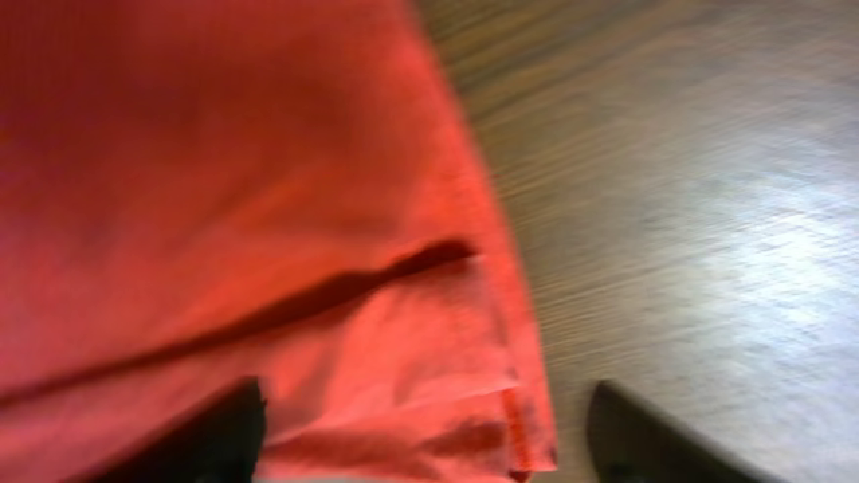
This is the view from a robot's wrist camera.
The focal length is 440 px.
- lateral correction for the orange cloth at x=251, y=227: left
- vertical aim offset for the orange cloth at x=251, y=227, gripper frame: up by 0.4cm
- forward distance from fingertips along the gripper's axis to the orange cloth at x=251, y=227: 8.7cm
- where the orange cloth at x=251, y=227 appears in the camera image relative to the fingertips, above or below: above
